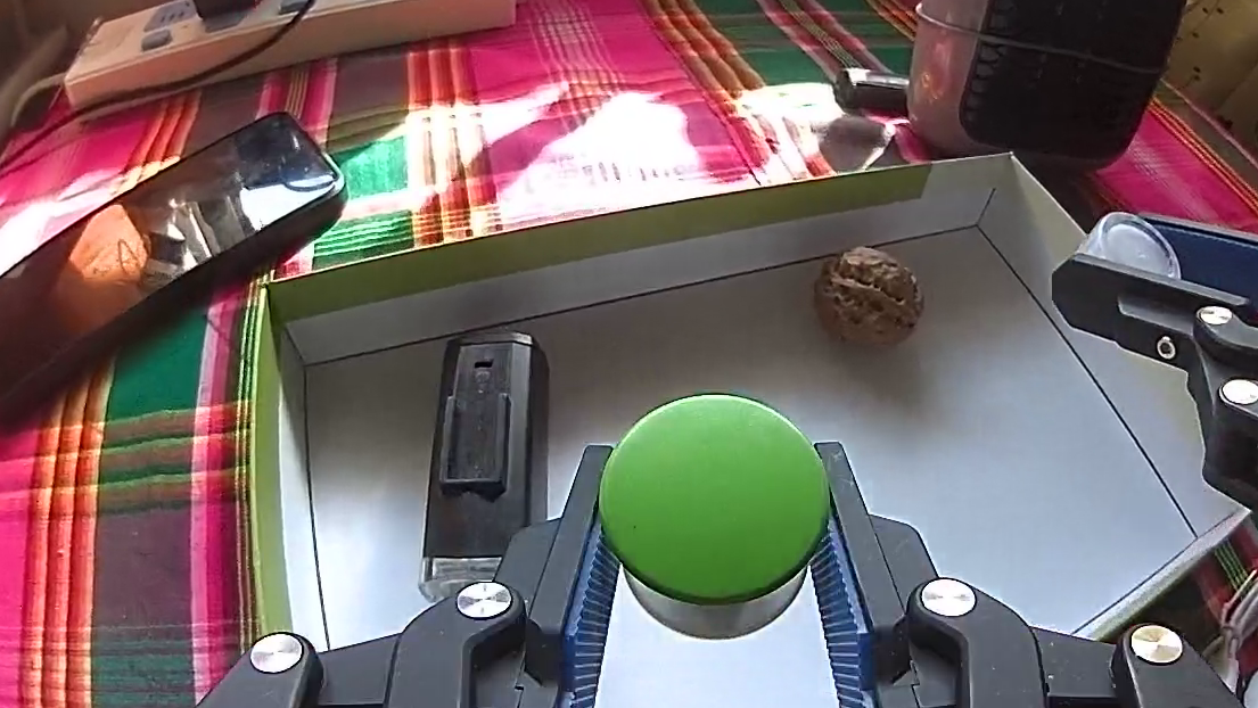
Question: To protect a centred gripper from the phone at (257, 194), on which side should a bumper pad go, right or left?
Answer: Left.

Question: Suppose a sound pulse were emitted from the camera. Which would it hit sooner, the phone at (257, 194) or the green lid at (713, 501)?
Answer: The green lid.

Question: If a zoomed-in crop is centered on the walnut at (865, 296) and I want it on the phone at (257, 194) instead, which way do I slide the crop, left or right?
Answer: Left.

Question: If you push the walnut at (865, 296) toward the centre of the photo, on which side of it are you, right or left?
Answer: Right.

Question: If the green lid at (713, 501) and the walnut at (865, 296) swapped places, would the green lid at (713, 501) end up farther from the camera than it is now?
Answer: Yes.

